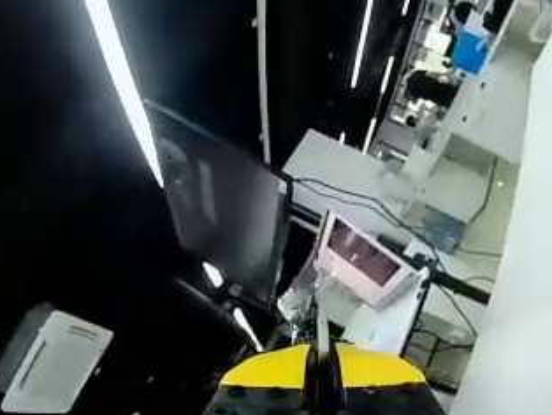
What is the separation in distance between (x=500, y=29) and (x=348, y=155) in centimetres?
305.4

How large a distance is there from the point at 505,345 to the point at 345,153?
4718 mm

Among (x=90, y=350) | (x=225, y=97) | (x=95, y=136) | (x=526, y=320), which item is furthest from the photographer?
(x=225, y=97)

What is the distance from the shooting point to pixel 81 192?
96.81 inches

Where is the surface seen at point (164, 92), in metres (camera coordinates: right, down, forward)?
(-0.902, -0.892, 2.762)

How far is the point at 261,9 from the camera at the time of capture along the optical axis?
2948 millimetres

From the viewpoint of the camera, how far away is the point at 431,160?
3.47m

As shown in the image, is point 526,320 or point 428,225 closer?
point 526,320

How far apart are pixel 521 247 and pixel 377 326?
1.508 feet

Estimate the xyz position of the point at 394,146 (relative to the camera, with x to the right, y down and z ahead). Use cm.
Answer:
(179.4, -91.9, 540.2)

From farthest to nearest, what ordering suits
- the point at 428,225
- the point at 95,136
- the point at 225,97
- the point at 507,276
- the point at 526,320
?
the point at 428,225, the point at 225,97, the point at 95,136, the point at 507,276, the point at 526,320

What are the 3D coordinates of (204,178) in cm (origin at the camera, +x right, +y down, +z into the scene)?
(-15.5, -6.1, 79.7)

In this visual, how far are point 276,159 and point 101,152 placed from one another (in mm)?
2850

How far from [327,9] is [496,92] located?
8.244ft

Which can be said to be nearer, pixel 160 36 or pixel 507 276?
pixel 507 276

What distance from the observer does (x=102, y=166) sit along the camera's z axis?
8.257 ft

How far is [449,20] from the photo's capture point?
15.797 ft

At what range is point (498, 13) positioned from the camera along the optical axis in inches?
78.53

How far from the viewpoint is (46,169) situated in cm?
211.0

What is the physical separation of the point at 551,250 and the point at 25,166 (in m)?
2.53

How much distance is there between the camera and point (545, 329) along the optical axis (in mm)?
365

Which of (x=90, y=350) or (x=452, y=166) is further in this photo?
(x=452, y=166)

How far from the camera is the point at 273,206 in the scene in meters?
0.72
